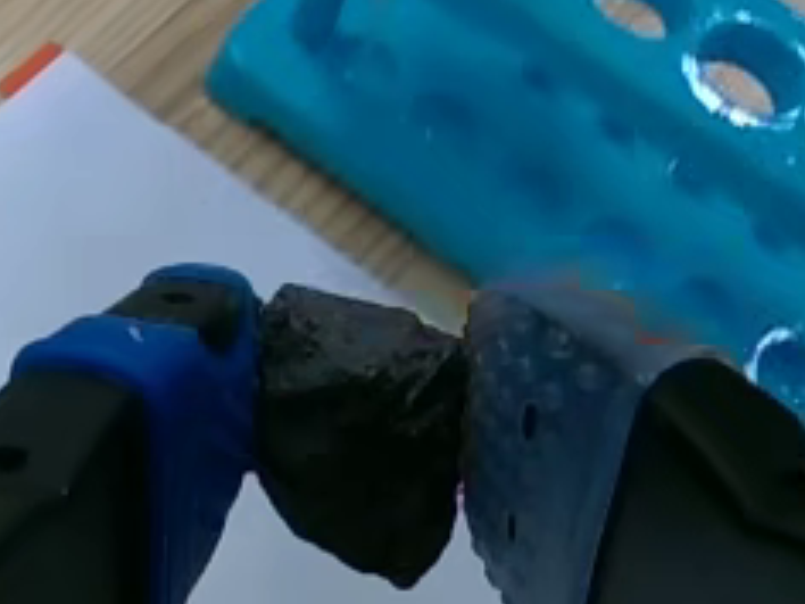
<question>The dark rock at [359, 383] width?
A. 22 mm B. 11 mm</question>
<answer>A</answer>
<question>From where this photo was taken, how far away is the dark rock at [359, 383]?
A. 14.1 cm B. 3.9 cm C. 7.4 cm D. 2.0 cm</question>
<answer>A</answer>
